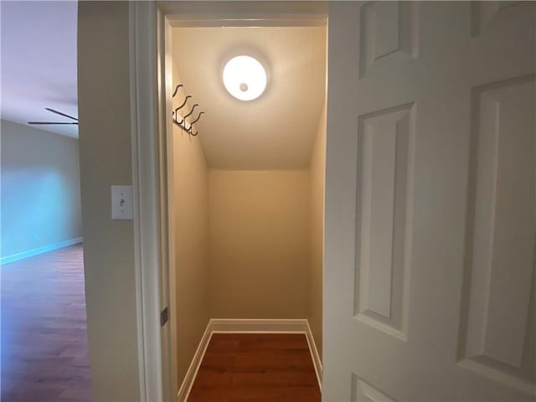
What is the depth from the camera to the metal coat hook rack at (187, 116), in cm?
139.5
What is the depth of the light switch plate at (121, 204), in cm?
73.6
